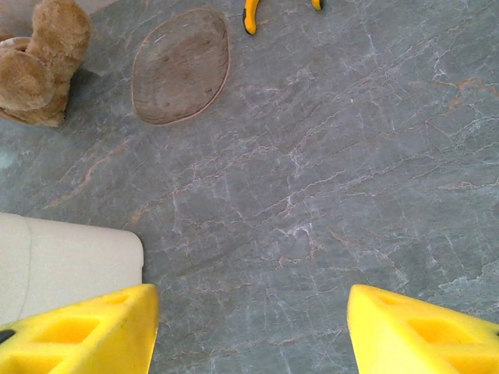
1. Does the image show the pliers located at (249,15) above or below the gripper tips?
The pliers located at (249,15) appears above the gripper tips in the image.
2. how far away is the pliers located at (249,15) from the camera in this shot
Close to 33.3 cm.
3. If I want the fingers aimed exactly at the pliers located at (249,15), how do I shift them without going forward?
Shift it 0.4 cm left and 9.4 cm up.
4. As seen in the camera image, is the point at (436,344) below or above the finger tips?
The point at (436,344) appears below the finger tips in the camera image.
